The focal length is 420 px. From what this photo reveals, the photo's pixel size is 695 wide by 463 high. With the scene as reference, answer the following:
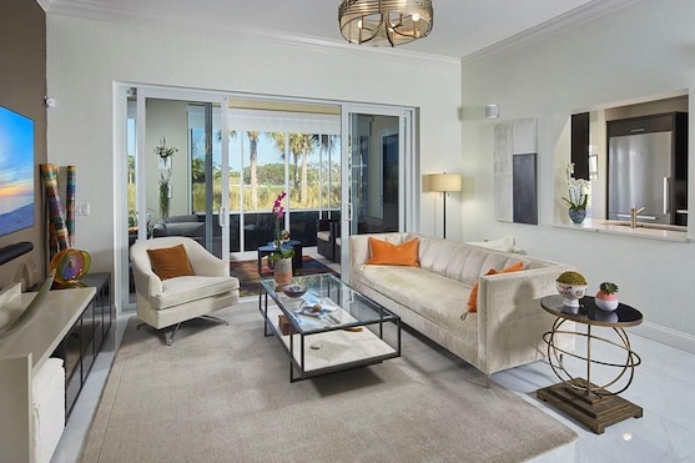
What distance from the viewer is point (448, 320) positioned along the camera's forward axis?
3.00 metres

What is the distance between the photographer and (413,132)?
563cm

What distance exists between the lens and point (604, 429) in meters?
2.27

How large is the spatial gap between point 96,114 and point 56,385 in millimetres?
2921

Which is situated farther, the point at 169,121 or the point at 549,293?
the point at 169,121

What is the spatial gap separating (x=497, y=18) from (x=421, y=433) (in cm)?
397

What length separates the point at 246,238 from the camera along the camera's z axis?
763 cm

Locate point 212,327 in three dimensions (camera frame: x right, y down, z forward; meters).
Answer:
(-1.27, 0.90, 3.94)

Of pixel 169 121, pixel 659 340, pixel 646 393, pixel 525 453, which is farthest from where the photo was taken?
pixel 169 121

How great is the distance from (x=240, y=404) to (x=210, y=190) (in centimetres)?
272

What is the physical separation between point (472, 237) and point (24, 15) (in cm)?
521

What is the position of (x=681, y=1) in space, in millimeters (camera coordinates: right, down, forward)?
(2647, -1818, 3320)

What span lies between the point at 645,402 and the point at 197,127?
453cm

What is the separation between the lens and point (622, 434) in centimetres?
224

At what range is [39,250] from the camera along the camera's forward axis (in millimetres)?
3503

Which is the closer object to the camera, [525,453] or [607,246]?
[525,453]

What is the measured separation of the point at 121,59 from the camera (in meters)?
4.09

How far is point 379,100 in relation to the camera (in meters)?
5.26

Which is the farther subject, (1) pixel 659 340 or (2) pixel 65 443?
(1) pixel 659 340

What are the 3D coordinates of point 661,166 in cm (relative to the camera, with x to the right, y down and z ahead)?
(323, -67, 431)

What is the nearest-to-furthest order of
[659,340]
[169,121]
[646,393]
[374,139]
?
[646,393] → [659,340] → [169,121] → [374,139]

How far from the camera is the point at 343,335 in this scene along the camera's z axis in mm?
3262

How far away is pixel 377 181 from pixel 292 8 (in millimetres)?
2323
